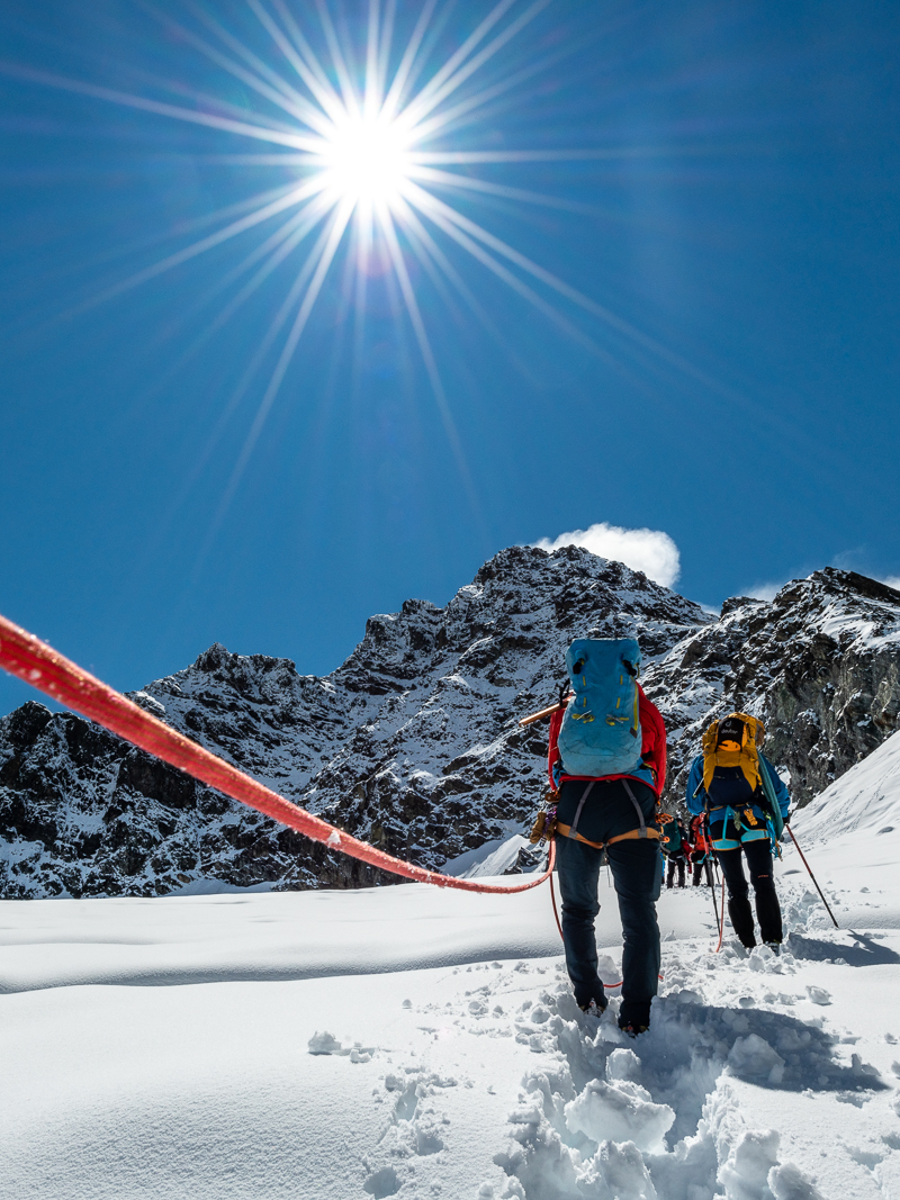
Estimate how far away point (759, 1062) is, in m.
2.77
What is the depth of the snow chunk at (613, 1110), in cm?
240.6
